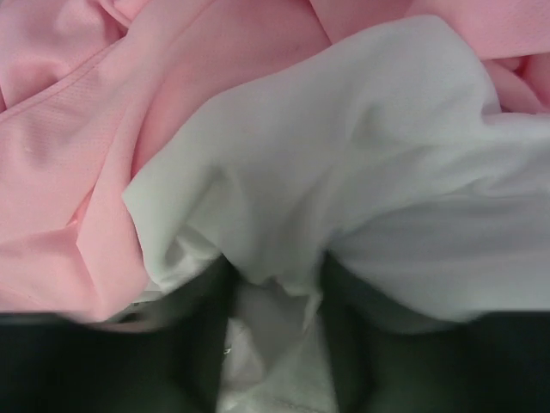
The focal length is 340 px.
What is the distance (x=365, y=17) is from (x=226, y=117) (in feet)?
0.193

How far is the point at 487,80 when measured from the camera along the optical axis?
0.101 metres

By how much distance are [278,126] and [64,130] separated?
8.9cm

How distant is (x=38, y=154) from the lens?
0.133 m

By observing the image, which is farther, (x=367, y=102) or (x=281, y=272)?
(x=281, y=272)

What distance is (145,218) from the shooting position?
127 millimetres

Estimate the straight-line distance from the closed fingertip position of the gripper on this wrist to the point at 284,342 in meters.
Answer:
0.037

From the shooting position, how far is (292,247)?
0.122m

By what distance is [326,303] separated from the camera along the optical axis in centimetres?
10.4

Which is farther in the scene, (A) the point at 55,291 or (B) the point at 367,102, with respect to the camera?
(A) the point at 55,291

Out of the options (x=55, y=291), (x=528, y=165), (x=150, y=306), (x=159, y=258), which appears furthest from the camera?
(x=55, y=291)

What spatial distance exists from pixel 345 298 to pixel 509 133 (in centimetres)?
7.1

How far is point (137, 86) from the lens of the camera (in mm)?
121

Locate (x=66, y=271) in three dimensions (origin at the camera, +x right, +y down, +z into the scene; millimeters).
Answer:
(-108, 31, 170)

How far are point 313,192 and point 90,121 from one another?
9.0 centimetres

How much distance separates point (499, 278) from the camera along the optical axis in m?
0.108

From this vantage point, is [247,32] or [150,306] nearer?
[150,306]

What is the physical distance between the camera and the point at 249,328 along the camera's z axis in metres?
0.135

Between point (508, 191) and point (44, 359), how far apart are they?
0.123m

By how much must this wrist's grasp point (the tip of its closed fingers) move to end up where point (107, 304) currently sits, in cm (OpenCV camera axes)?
(-9.0, 3.1, 3.1)

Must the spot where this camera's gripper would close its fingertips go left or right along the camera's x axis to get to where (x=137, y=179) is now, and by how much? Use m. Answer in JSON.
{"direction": "left", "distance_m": 0.051}

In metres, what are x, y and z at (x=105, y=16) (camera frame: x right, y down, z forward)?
(-0.069, -0.077, 0.132)

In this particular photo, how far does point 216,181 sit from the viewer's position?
0.115 m

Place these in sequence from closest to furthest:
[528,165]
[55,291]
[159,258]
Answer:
[528,165]
[159,258]
[55,291]

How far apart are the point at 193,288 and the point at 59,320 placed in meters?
0.063

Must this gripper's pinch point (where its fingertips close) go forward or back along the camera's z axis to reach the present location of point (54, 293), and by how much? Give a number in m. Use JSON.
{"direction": "forward", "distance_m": 0.028}

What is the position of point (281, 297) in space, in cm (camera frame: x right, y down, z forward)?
(0.1, 3.4, 13.2)
